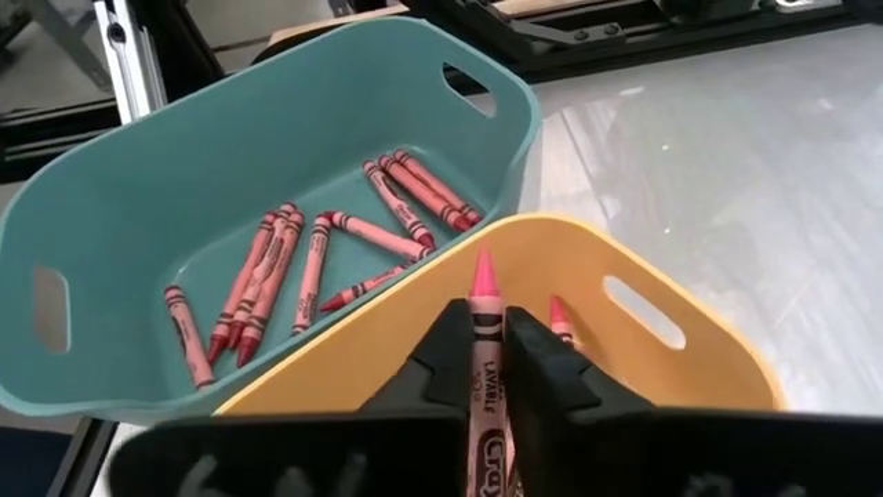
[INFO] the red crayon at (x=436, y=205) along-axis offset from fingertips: 135 mm
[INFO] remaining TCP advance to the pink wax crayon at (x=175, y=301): 107 mm
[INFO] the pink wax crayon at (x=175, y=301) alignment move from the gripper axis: left: 148 mm and down: 49 mm
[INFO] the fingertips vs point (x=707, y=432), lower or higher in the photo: higher
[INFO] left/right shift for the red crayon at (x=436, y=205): left: 15 mm
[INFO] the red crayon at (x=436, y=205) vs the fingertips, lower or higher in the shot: higher
